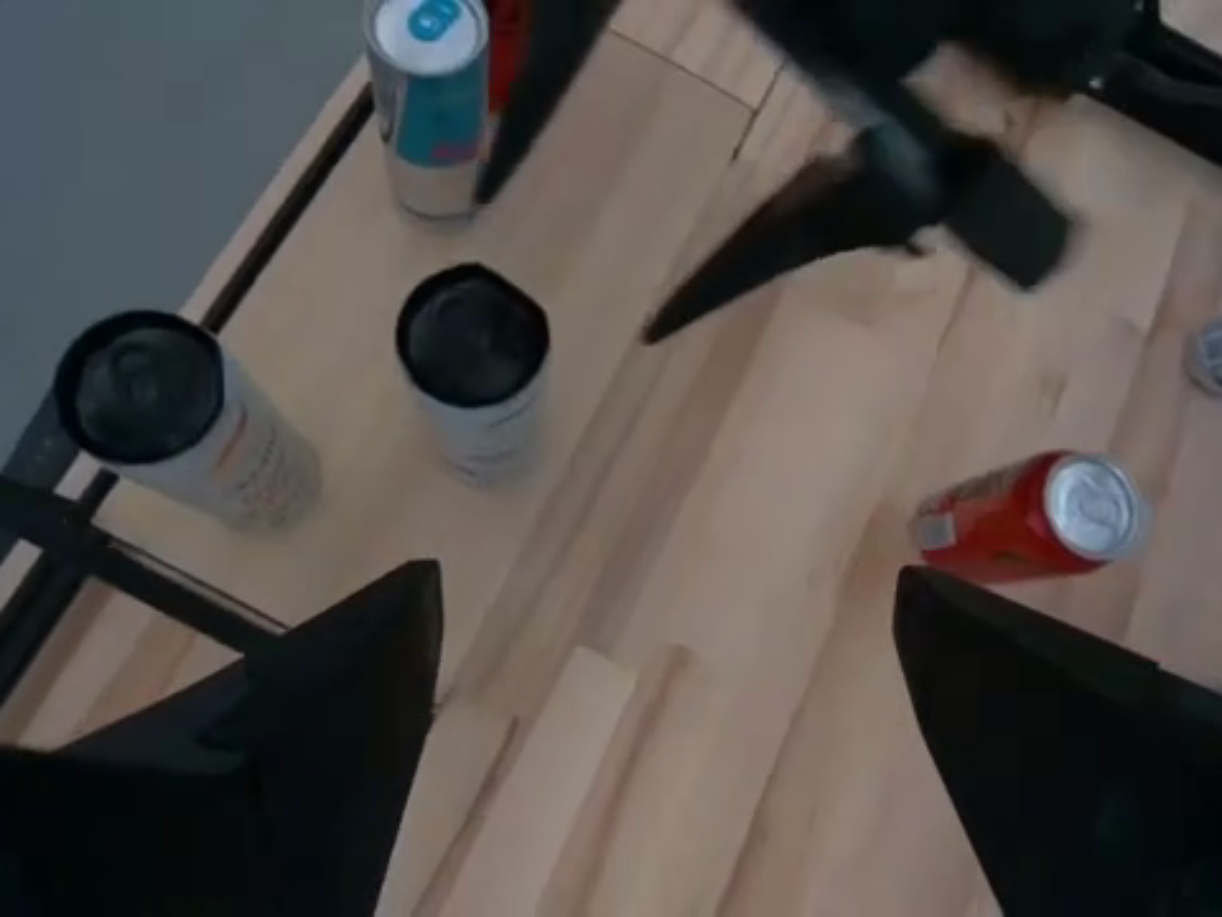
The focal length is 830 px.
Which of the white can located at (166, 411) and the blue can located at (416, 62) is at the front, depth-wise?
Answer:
That would be the white can.
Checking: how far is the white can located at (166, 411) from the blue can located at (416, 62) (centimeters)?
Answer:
roughly 18.1 cm
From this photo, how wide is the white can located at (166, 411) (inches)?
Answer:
Around 2.2 in across.
